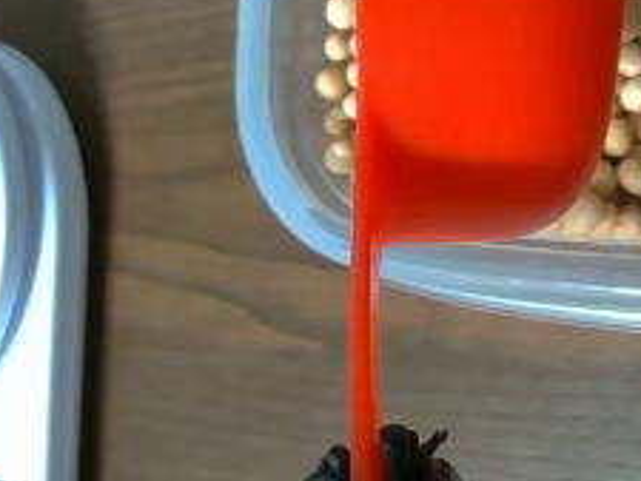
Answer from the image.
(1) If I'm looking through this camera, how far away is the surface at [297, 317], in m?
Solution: 0.276 metres
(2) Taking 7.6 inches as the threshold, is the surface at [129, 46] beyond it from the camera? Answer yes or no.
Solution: Yes
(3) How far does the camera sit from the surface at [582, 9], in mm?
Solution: 102 millimetres
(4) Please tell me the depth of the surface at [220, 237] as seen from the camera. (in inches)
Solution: 11.7 inches
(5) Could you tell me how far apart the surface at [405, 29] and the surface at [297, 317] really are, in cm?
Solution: 18.2 centimetres
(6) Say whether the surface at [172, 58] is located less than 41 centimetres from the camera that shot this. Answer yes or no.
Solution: Yes
